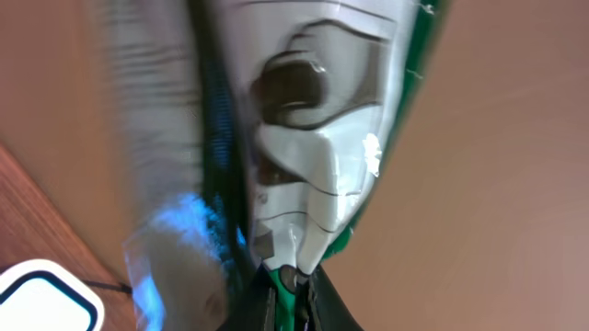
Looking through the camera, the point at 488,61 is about 23.2 centimeters away.
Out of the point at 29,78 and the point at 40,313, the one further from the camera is the point at 29,78.
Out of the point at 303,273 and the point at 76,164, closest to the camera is the point at 303,273.
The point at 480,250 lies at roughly 31.1 centimeters from the camera.
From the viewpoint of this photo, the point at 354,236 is 31.7 centimeters away.
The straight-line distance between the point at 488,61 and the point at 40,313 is 38.2 centimeters.
